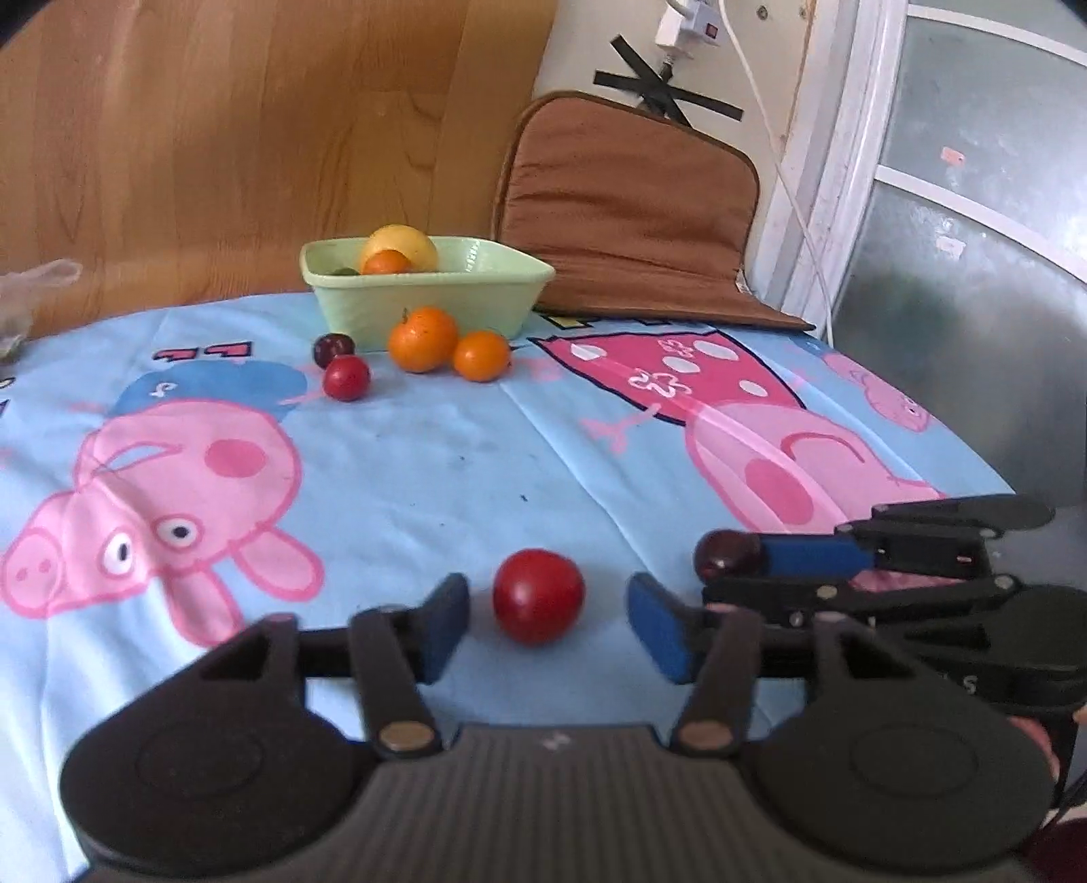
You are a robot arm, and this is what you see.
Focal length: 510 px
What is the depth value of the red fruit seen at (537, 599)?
~14.5cm.
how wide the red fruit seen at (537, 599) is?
~2.8cm.
